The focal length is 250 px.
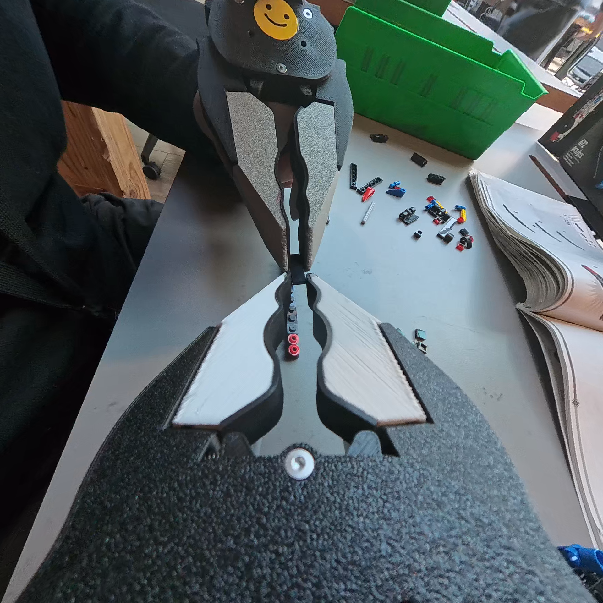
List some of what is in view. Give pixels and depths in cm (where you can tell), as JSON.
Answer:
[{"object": "green bin", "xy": [424, 75], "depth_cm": 34.1}, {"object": "black studded strip", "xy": [291, 313]}]

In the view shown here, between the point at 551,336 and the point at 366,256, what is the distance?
0.185 meters

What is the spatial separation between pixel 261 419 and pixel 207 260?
15.9 cm

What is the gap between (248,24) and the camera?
0.141 meters

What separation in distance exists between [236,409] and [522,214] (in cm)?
44.5

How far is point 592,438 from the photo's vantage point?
0.625 ft

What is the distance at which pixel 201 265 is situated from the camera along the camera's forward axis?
197mm

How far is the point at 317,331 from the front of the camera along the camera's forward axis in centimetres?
10.8

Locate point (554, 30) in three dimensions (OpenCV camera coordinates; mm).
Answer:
(2045, -2186, 2048)

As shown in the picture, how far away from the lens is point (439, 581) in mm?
38

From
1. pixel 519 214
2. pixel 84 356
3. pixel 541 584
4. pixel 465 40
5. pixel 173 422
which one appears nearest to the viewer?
pixel 541 584

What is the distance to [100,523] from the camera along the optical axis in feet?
0.152

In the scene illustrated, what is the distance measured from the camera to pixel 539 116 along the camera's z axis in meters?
0.628

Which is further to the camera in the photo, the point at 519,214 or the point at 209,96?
the point at 519,214

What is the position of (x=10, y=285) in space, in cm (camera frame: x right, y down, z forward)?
(-15.7, -0.9, 13.7)

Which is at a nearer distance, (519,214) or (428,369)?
(428,369)

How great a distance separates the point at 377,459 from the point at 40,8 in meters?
0.368

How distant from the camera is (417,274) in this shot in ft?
0.822
